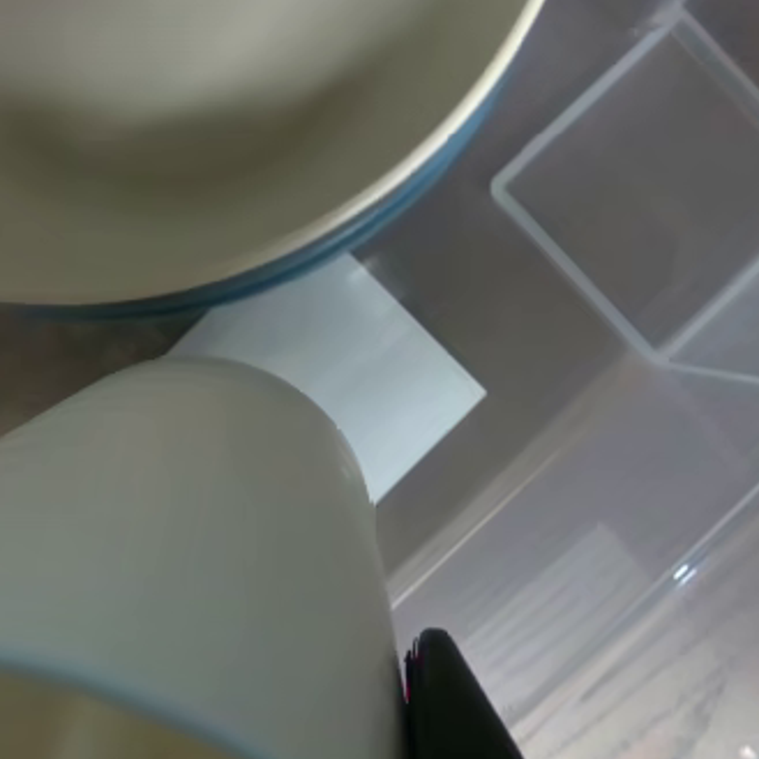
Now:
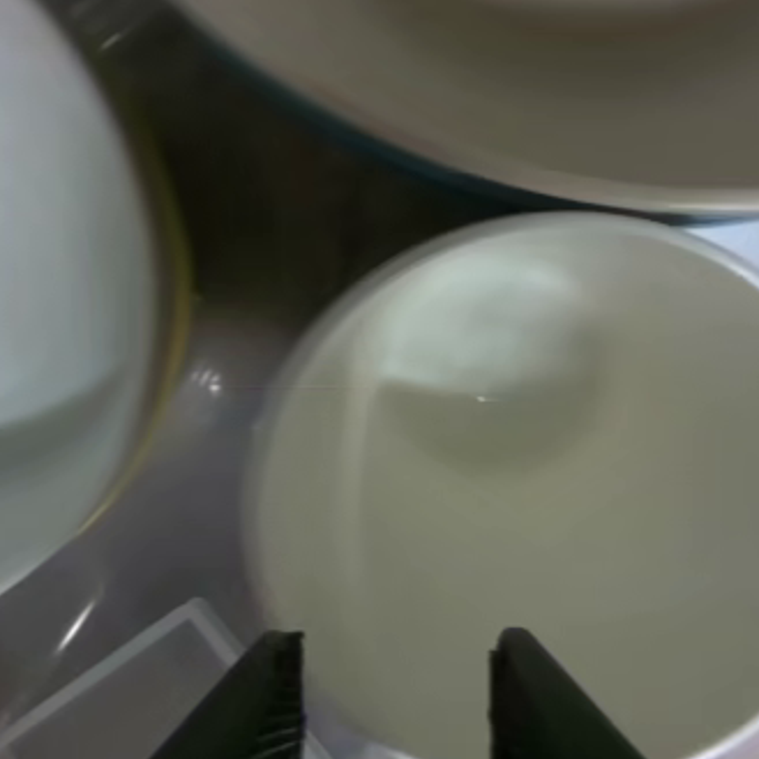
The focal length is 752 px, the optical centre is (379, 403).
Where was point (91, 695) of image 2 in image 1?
out of view
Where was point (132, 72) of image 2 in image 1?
out of view
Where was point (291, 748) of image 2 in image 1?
on the gripper
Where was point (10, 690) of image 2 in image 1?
out of view
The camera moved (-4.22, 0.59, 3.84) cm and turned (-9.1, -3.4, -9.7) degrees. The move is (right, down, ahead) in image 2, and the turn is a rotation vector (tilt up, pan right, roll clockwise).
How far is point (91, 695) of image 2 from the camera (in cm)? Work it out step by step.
Same point in image 1: out of view, so can't triangulate
Depth ≈ 20.0 cm
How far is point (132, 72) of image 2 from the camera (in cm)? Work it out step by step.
Same point in image 1: out of view, so can't triangulate
Depth ≈ 17.1 cm
